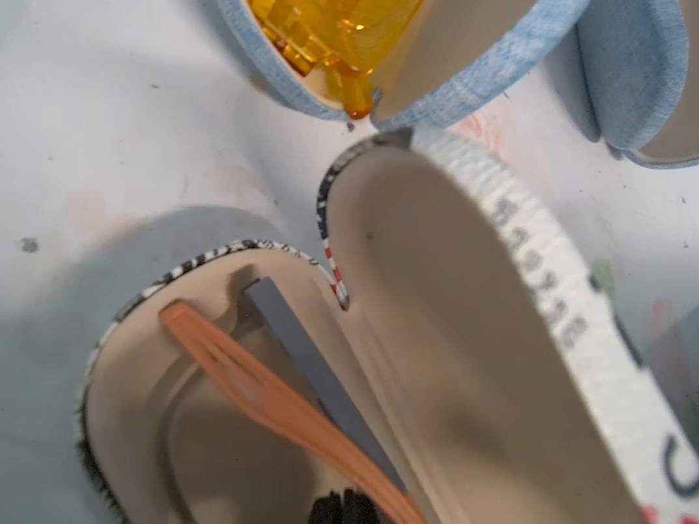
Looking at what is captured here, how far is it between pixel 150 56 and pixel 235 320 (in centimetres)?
6.7

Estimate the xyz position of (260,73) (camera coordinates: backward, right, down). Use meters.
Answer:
(-0.126, -0.026, -0.052)

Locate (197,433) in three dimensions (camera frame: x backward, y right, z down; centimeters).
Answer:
(-9.4, -3.3, 3.5)

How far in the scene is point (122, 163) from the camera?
101mm

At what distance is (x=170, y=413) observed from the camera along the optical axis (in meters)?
0.09

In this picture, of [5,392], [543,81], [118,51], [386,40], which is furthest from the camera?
[543,81]

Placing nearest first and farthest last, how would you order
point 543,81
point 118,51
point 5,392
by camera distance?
point 5,392, point 118,51, point 543,81

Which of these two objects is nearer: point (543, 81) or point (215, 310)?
point (215, 310)

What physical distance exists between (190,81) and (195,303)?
5.7cm

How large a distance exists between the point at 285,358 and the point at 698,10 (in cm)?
28.3

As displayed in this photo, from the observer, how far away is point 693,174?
29.4 cm

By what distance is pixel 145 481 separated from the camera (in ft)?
0.29

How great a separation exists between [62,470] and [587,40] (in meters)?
0.27

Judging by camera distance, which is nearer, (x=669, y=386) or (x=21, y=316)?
(x=21, y=316)

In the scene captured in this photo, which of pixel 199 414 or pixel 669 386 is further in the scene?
pixel 669 386

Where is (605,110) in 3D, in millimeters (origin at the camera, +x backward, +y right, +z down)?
(-215, 125, -69)

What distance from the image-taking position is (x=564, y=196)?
7.95 inches

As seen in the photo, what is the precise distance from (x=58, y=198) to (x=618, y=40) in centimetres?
23.0

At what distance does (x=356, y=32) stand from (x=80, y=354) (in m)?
0.10

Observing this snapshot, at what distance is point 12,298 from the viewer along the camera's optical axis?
0.282 ft

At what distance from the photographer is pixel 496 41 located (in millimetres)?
91

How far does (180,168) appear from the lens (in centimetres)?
10.8

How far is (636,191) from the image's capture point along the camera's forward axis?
242 millimetres
